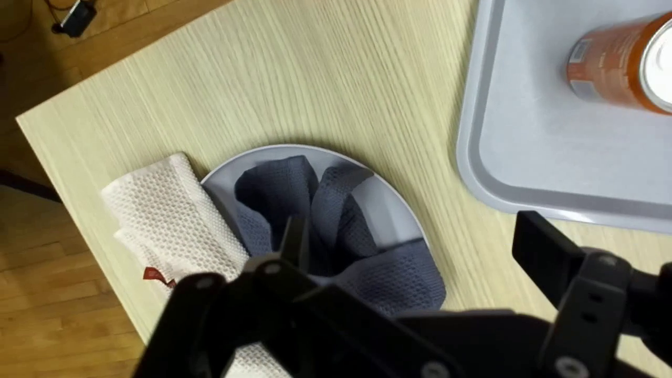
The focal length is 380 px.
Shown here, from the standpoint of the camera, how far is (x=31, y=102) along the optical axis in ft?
4.205

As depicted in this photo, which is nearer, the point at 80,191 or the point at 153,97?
the point at 153,97

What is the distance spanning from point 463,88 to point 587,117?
9.9 centimetres

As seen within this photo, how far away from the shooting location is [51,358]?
5.239 feet

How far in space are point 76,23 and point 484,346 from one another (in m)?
1.463

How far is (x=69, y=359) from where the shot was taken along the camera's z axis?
62.11 inches

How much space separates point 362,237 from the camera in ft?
1.167

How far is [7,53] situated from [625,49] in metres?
1.659

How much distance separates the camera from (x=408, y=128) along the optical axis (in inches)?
13.31

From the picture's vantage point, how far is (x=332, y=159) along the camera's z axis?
346 mm

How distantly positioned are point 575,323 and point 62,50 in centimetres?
152.1

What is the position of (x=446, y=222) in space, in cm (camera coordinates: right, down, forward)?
(9.9, 3.5, 35.5)

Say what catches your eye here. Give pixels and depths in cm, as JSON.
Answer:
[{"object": "round grey plate", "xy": [389, 212], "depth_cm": 35.6}, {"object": "dark blue cloth", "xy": [283, 189], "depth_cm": 35.8}, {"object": "cream cloth", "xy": [172, 220], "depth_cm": 35.8}]

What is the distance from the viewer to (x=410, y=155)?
1.129 feet

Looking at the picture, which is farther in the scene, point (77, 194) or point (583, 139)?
point (77, 194)

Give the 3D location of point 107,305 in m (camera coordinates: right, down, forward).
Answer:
(-0.876, 0.458, 1.450)

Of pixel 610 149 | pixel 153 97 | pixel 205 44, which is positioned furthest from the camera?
pixel 153 97

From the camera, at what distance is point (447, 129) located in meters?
0.332
